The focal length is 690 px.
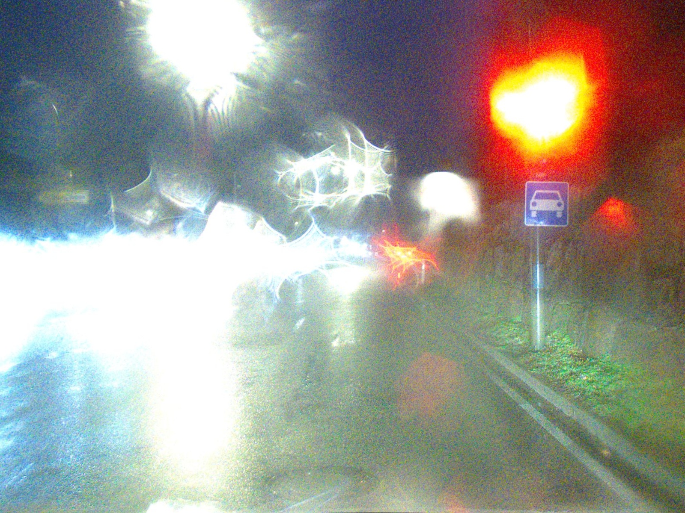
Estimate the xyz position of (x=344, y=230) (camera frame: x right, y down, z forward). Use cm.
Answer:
(26, -250, 7071)

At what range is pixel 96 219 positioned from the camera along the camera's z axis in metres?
19.2

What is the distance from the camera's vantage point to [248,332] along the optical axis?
1282cm

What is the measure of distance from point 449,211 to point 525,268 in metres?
14.8

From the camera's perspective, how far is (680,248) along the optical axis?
21.5 feet

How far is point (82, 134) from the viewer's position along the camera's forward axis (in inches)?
749

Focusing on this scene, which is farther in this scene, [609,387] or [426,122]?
[426,122]

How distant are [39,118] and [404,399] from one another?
15.1m

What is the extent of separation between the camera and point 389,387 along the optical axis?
782cm

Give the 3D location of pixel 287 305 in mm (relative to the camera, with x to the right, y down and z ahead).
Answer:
(-1512, 1294, 19200)

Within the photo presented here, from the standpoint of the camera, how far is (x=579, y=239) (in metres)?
9.55

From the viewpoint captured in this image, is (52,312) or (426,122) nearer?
(52,312)

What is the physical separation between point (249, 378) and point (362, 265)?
62.4m

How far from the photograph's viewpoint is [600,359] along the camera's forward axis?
8.33 metres

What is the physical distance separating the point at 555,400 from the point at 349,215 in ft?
208

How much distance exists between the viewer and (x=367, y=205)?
7051 cm

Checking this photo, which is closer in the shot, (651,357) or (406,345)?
(651,357)

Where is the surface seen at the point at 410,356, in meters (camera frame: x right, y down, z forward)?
(1.01, 1.41, 10.17)

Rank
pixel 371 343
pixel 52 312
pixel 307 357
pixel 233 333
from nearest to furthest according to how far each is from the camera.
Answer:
pixel 307 357, pixel 371 343, pixel 233 333, pixel 52 312

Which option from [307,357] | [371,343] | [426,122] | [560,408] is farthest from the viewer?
[426,122]

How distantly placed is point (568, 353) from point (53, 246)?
14727 mm

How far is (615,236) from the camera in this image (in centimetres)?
936

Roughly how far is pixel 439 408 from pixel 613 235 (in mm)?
3629
